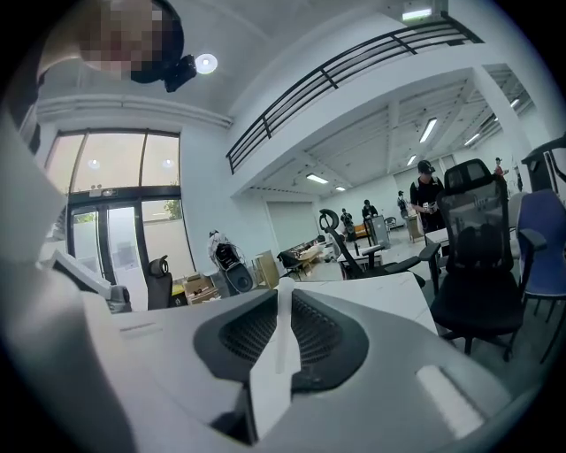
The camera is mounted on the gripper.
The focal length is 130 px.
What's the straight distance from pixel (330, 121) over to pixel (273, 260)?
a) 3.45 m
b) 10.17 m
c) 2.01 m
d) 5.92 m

a) 3.45 m

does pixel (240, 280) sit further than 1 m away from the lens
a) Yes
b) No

a) Yes

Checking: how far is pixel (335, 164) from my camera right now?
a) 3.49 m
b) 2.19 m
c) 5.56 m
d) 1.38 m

a) 3.49 m

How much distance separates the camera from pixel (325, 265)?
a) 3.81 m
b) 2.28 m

a) 3.81 m

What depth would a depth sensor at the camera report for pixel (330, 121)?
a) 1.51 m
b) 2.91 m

a) 1.51 m

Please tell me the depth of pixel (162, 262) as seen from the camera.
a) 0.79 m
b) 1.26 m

a) 0.79 m

